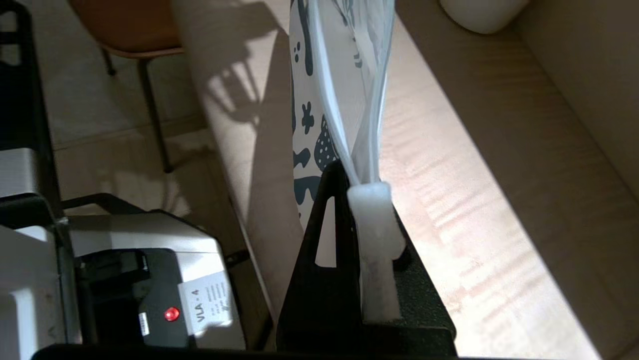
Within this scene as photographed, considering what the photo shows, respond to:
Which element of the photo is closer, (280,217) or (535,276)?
(280,217)

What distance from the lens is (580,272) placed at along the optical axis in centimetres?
27.5

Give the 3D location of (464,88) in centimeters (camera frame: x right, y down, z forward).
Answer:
(14.4, -9.5, 32.7)

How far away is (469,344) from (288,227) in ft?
0.506

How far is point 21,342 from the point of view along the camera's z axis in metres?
0.252

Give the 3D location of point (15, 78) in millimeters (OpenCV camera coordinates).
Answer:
(-354, -118, 367)

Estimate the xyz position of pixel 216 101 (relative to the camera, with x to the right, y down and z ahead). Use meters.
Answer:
(-0.089, -0.067, 0.271)

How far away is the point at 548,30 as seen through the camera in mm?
354

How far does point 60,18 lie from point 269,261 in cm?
140.8

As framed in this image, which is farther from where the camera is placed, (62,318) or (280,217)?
(62,318)

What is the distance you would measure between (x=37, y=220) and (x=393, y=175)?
0.359 meters

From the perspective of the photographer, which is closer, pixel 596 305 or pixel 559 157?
pixel 596 305

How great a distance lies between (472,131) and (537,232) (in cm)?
10.7

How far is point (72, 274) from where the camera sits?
347mm

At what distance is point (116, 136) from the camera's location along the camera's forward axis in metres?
1.000

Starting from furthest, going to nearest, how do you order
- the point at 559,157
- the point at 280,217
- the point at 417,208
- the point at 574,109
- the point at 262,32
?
the point at 574,109, the point at 559,157, the point at 262,32, the point at 417,208, the point at 280,217

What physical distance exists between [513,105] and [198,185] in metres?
0.886

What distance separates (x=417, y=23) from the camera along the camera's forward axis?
1.138ft

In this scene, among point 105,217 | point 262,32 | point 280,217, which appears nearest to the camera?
point 280,217

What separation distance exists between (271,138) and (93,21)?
1.951 feet

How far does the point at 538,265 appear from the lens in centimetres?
26.8

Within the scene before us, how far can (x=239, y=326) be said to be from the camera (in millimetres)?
655

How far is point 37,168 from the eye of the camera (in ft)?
1.096
